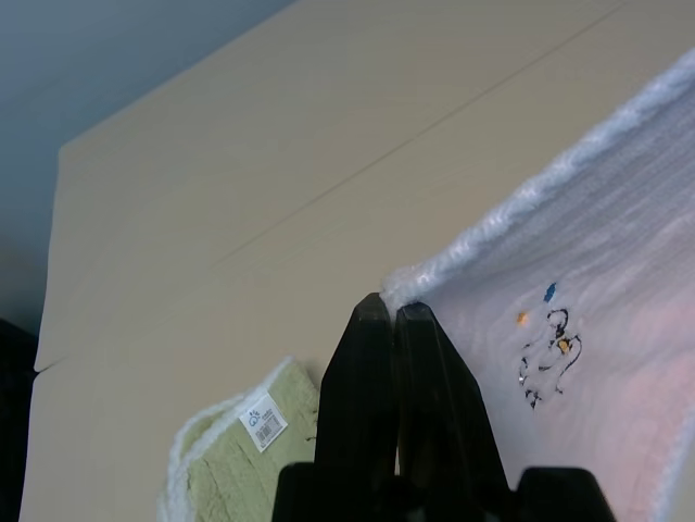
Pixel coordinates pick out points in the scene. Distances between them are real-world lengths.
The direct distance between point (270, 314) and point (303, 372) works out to 10.6 cm.
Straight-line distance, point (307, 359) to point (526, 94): 34.4 cm.
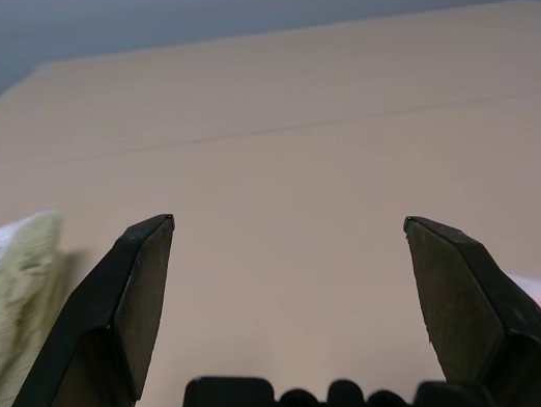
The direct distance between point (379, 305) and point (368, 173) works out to 14.8 cm.
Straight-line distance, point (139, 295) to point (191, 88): 56.9 cm.
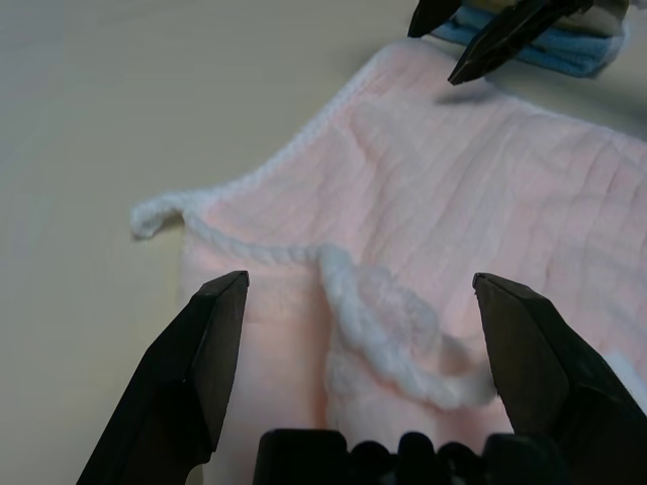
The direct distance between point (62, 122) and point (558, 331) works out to 29.0 cm.
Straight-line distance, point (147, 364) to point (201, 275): 9.0 cm.
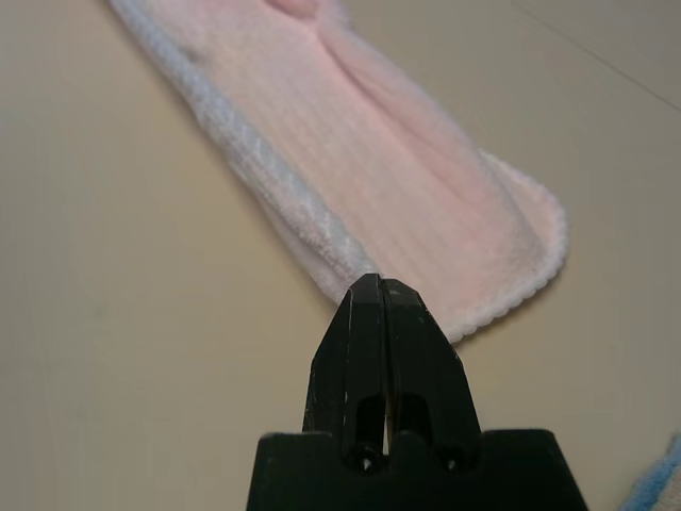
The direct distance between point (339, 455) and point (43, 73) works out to 32.6 cm.
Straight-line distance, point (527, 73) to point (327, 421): 35.3 cm.
